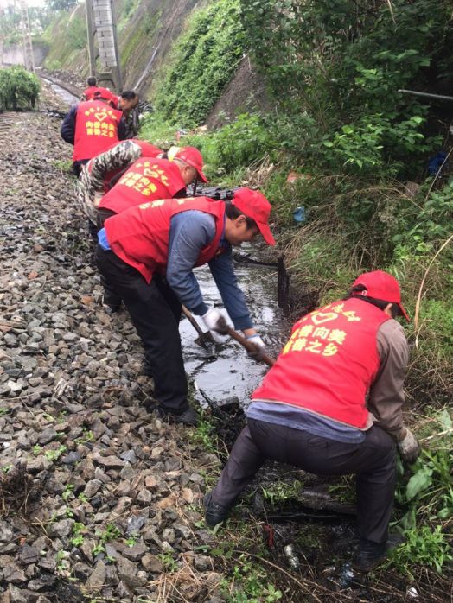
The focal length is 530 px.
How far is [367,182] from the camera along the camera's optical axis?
5.53m

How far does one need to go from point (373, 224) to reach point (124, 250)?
2933 mm

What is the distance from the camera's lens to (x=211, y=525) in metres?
2.87

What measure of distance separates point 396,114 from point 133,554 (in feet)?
15.1

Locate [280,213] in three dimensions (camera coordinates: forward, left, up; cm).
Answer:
(696, -71, 115)

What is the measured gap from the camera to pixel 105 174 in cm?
517

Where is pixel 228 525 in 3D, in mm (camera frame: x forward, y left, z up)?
(2939, -12, -1238)

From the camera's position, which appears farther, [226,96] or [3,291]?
[226,96]

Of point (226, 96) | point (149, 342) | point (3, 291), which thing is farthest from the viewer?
point (226, 96)

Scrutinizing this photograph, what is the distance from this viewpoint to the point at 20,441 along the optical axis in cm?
291

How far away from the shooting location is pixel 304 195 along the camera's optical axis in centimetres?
673

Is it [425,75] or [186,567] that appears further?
[425,75]

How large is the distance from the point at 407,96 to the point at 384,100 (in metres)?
0.52

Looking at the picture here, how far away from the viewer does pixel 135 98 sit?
6.64 meters

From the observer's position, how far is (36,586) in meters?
2.19

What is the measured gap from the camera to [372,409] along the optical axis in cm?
271

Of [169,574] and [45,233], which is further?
[45,233]

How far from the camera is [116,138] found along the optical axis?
6.59 m

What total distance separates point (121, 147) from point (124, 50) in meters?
26.8

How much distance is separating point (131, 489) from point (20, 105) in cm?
1738

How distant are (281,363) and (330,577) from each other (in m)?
1.17

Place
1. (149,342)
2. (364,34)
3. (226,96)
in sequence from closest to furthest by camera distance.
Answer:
(149,342) → (364,34) → (226,96)

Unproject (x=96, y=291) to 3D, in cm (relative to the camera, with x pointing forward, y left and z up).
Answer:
(537, 131, 10)
